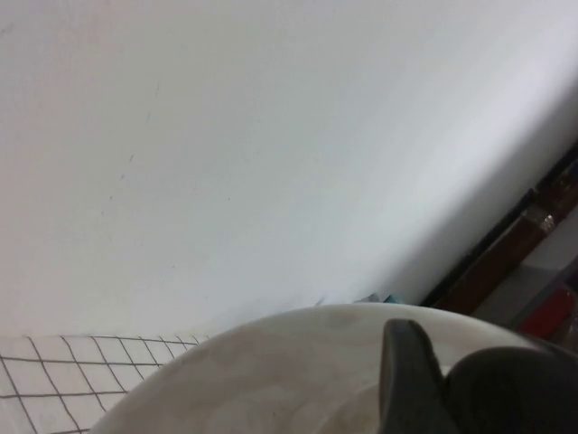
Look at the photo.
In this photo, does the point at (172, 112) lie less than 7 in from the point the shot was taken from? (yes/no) no
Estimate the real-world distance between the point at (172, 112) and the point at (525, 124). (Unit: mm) Approximately 907 mm.
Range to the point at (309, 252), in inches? It's 31.8 in away.
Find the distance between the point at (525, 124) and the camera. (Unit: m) It's about 1.125 m away.
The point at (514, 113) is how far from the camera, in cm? That's 102.5 cm.
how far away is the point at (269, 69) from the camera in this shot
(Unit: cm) That's 47.8 cm.
